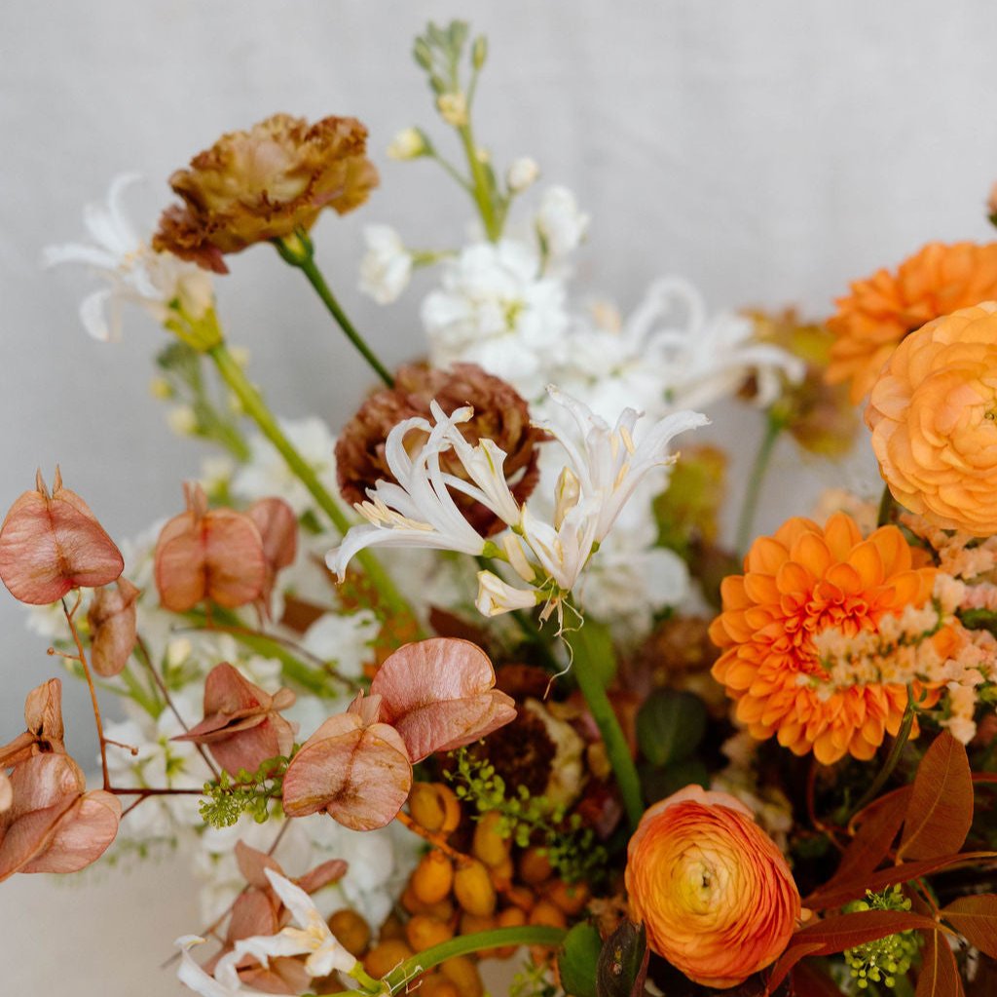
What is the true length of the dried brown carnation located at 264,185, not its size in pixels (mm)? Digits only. 66
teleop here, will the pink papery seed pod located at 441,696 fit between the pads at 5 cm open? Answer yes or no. Yes.
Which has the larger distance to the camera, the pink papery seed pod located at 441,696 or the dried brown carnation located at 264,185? dried brown carnation
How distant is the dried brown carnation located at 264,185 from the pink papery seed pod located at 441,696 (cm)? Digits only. 15.6
